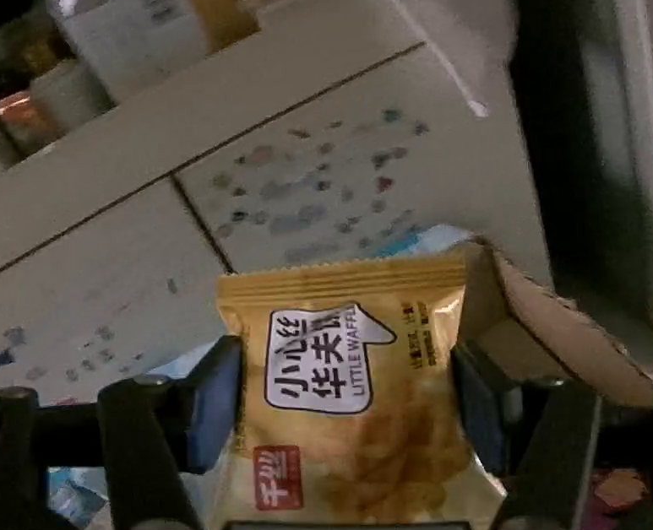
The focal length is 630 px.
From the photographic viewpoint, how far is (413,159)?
0.479 meters

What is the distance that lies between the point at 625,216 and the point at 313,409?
1.709 ft

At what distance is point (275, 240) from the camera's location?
0.478m

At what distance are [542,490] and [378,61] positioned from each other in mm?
400

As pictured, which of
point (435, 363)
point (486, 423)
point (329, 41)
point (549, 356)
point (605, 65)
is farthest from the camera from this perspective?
point (605, 65)

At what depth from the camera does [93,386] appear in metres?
0.496

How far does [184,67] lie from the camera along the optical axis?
399 millimetres

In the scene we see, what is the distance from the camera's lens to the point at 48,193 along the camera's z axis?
40.3 centimetres

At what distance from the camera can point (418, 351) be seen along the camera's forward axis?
0.420 feet

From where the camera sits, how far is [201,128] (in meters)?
0.416

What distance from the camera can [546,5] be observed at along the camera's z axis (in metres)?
0.495

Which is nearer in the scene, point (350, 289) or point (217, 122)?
point (350, 289)

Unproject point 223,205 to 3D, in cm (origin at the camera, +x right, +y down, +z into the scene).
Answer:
(-7.4, -4.2, 44.8)

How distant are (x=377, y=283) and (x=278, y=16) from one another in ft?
1.046

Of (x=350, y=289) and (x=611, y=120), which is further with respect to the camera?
(x=611, y=120)

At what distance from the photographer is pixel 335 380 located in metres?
0.126

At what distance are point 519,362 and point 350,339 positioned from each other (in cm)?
26.6

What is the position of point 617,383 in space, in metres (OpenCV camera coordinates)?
(0.147, 0.063, 0.294)

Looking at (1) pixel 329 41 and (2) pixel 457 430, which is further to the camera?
(1) pixel 329 41

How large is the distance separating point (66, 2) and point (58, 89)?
7.5cm

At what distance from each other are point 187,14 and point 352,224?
0.208 meters

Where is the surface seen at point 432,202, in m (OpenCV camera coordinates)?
(0.086, -0.050, 0.507)

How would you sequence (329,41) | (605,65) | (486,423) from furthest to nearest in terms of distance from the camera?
(605,65)
(329,41)
(486,423)
